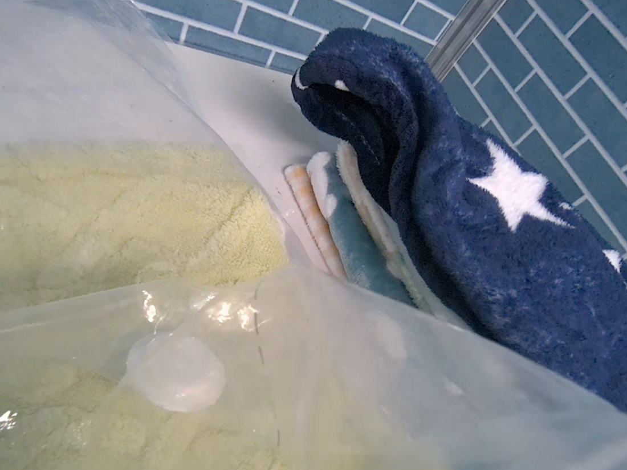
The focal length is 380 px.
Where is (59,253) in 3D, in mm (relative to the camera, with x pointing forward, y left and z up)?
(218, 143, -11)

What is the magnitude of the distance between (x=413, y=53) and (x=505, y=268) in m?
0.168

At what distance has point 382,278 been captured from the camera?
333mm

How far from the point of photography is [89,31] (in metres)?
0.376

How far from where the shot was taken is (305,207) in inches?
15.50

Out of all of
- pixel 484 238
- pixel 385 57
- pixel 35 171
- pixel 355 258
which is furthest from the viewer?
pixel 355 258

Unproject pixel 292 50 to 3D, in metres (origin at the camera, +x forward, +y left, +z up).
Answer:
(0.552, 0.028, 0.229)

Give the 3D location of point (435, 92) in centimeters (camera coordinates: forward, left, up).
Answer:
(30.0, -9.2, 9.8)

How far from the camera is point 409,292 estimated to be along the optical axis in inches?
12.62

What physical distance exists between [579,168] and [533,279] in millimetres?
380

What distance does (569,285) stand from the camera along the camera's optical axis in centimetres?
26.5

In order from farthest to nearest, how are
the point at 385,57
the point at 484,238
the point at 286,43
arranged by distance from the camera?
the point at 286,43, the point at 385,57, the point at 484,238

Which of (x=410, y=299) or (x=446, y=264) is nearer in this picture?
(x=446, y=264)

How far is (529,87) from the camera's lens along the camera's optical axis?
0.589 metres

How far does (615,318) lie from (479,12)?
0.511 meters

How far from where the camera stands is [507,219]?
0.285 m

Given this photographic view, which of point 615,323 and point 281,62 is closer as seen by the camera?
point 615,323

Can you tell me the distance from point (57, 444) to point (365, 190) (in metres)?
0.280

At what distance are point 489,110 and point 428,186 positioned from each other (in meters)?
0.435

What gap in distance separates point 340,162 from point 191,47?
9.82 inches

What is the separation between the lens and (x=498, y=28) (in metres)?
0.621

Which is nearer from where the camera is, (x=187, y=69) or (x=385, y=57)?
(x=385, y=57)

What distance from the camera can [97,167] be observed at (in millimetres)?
245
